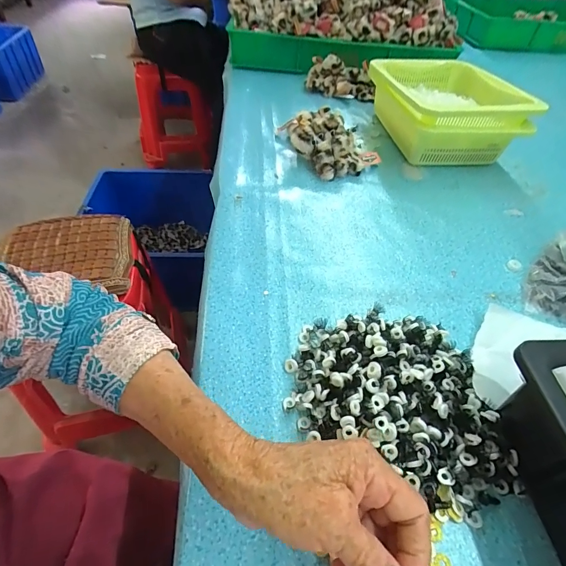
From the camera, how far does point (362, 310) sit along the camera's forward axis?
39.3cm

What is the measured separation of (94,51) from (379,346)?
254.3 centimetres

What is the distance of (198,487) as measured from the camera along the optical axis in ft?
0.90

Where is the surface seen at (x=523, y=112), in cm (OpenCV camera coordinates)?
(34.2, -24.3, 50.3)

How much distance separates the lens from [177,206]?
4.724 ft

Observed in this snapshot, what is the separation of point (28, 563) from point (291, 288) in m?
0.37

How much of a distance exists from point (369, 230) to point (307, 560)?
36.9cm

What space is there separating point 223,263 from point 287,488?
0.28m

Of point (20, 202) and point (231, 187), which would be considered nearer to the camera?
point (231, 187)

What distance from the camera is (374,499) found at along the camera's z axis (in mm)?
206

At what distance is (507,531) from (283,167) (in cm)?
51.2

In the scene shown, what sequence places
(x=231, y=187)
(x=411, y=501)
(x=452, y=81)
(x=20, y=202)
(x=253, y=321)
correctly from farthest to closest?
(x=20, y=202) > (x=452, y=81) > (x=231, y=187) > (x=253, y=321) > (x=411, y=501)

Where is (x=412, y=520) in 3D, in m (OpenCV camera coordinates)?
(0.075, 0.138, 0.205)

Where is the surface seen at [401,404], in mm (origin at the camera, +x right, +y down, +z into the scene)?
(102, 105, 306)

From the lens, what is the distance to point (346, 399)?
305mm

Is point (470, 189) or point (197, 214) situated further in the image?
point (197, 214)

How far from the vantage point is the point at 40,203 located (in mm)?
1794

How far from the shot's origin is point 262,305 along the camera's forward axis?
1.274 ft

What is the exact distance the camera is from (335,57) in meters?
0.72

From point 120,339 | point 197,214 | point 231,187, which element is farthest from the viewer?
point 197,214

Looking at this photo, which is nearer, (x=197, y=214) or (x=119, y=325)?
(x=119, y=325)

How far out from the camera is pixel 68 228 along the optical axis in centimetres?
76.6

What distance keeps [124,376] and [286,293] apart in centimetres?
20.0
